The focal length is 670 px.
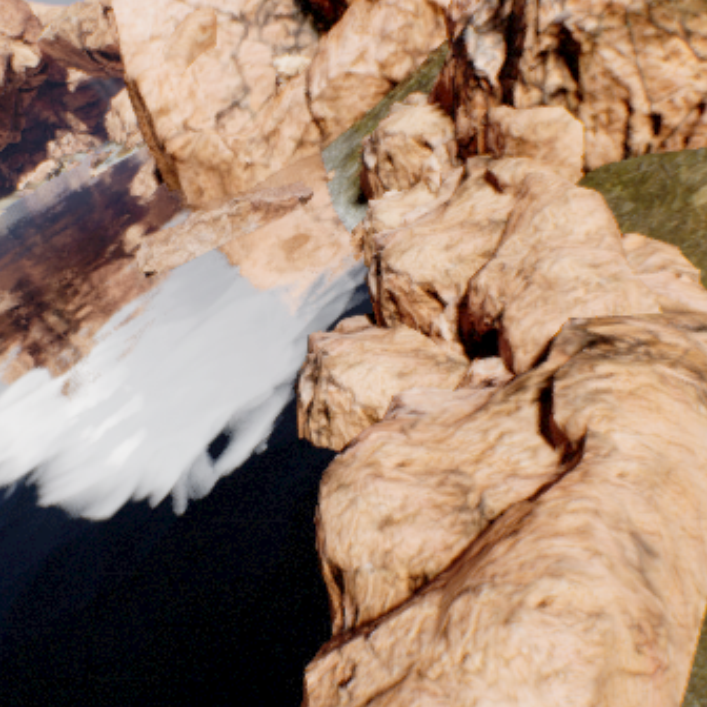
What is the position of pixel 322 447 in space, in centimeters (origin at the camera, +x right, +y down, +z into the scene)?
(-115, 298, 2225)

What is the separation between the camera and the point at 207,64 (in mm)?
59467

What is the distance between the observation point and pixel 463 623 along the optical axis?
9.57 metres

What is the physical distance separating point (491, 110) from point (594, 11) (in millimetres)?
5047

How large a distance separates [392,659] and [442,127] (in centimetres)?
2661

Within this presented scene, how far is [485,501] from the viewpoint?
41.6ft

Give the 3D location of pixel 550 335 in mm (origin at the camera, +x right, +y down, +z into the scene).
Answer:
(4588, -506, 17430)

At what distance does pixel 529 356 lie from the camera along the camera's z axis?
1738 centimetres

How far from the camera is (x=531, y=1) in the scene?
2541 centimetres

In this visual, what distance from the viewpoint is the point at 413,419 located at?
16405mm

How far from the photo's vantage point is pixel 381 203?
31617 mm

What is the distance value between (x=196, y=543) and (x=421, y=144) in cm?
2135

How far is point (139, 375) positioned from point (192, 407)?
634 cm

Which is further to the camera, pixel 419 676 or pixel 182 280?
pixel 182 280

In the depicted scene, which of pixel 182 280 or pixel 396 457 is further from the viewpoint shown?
pixel 182 280

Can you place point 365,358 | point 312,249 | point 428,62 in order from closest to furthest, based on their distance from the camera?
point 365,358
point 312,249
point 428,62

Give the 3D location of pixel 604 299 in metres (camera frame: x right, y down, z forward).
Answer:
(5.82, -1.36, 17.37)

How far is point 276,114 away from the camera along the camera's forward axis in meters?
56.4

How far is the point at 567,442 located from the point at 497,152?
1662 centimetres

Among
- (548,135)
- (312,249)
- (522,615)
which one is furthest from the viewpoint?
(312,249)

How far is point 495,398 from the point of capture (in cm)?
1540

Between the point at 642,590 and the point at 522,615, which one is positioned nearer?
the point at 522,615

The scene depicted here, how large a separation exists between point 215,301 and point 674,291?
24.3m
